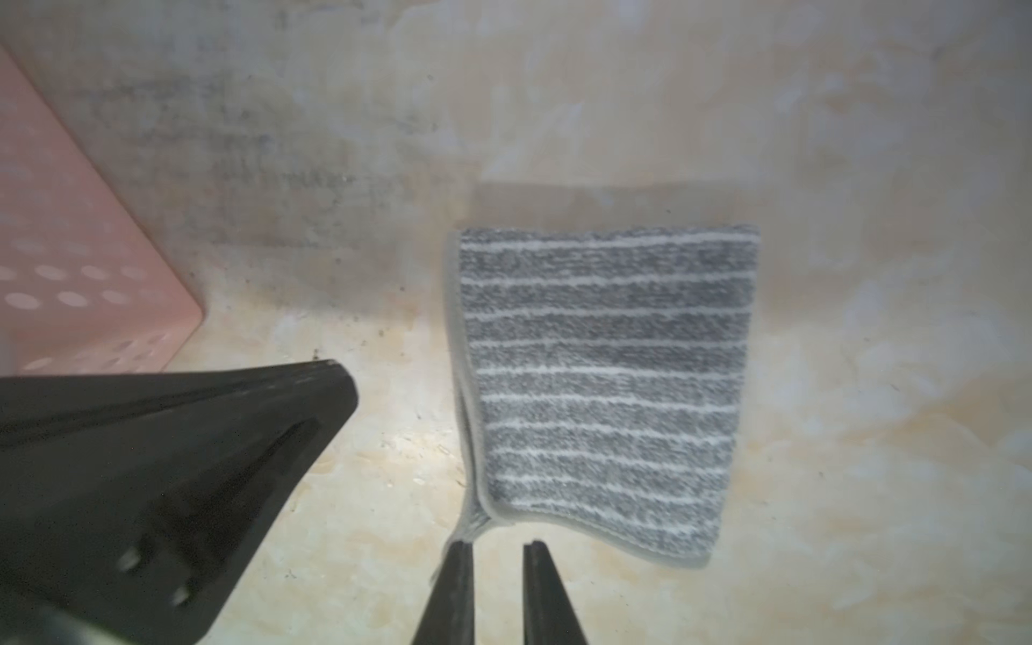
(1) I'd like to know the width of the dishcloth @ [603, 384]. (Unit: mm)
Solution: 124 millimetres
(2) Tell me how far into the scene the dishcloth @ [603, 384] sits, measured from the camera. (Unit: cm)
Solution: 15.5 centimetres
